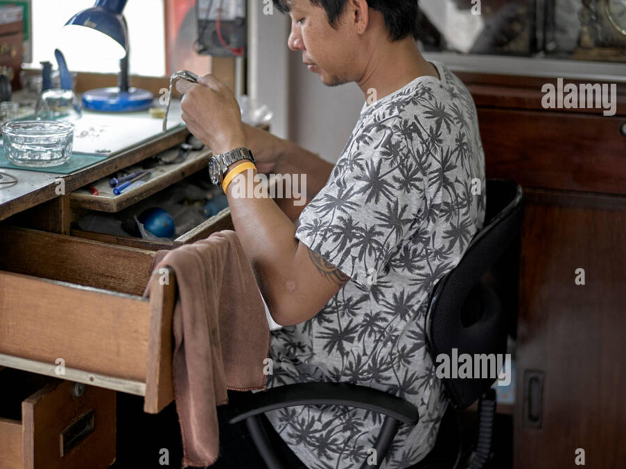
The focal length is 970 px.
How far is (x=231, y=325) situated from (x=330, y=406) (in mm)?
260

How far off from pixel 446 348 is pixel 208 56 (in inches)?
57.0

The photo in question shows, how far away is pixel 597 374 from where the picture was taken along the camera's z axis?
261 cm

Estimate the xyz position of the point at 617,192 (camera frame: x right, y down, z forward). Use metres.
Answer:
(0.77, -0.11, 2.50)

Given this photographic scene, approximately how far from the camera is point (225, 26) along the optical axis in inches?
111

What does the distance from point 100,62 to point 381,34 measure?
1.33m

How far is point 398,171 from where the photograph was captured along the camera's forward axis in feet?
5.56

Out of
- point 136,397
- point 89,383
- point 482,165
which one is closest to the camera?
point 89,383

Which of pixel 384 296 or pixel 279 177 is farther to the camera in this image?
pixel 279 177

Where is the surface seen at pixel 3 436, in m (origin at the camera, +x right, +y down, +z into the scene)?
(-0.56, 0.37, 1.74)

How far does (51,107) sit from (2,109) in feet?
0.44

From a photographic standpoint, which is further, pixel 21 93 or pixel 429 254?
pixel 21 93

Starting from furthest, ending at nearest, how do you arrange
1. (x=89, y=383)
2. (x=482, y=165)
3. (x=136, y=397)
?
1. (x=136, y=397)
2. (x=482, y=165)
3. (x=89, y=383)

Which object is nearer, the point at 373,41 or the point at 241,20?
the point at 373,41

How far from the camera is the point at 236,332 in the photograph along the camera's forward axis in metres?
1.71

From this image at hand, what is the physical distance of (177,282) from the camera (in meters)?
1.51

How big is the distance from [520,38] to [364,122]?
125 centimetres

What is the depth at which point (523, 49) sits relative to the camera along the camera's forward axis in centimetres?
284

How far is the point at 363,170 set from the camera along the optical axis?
1682 mm

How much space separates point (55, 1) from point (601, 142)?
1.69 m

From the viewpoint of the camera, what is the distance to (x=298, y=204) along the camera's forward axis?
90.0 inches

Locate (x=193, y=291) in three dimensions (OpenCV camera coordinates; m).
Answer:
(-0.19, 0.09, 1.53)

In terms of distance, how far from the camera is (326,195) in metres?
1.69
